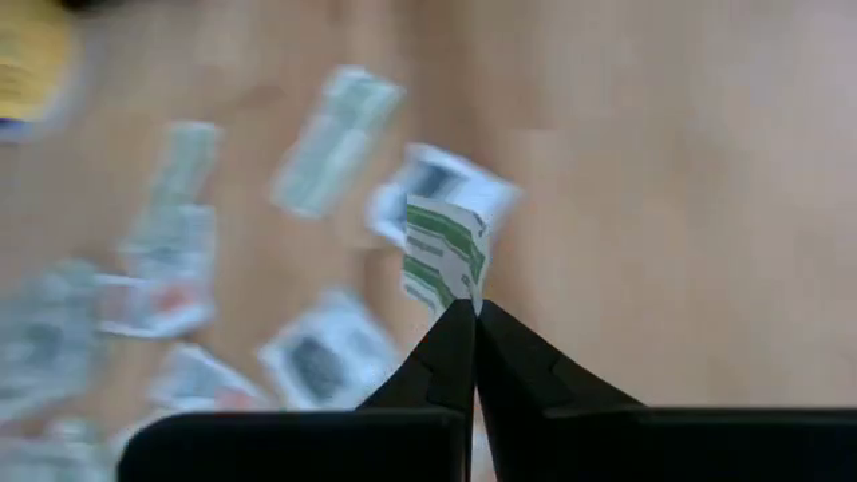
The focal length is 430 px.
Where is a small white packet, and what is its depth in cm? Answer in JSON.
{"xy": [328, 359], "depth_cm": 20.5}
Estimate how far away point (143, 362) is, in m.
0.235
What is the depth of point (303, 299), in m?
0.219
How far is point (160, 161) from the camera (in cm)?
27.1
